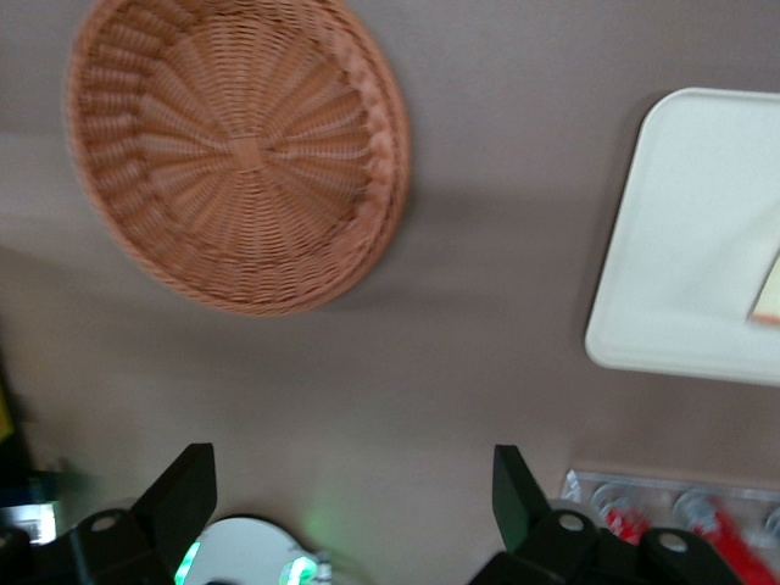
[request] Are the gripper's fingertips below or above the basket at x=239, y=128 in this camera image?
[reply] Below
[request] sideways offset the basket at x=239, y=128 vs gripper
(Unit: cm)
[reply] left by 12.6
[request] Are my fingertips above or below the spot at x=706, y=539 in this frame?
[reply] Above
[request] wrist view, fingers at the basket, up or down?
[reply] up
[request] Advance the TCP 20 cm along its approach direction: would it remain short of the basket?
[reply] Yes
